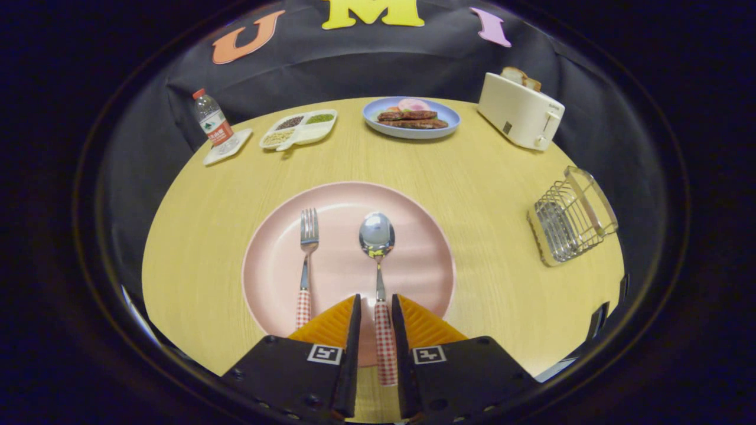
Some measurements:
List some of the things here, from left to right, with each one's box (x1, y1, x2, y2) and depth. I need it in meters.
pink plate: [242, 182, 456, 367], 0.170 m
white divided dish: [259, 109, 337, 151], 0.308 m
silver fork: [296, 208, 319, 329], 0.190 m
silver spoon: [359, 212, 397, 386], 0.187 m
blue plate: [363, 96, 461, 139], 0.347 m

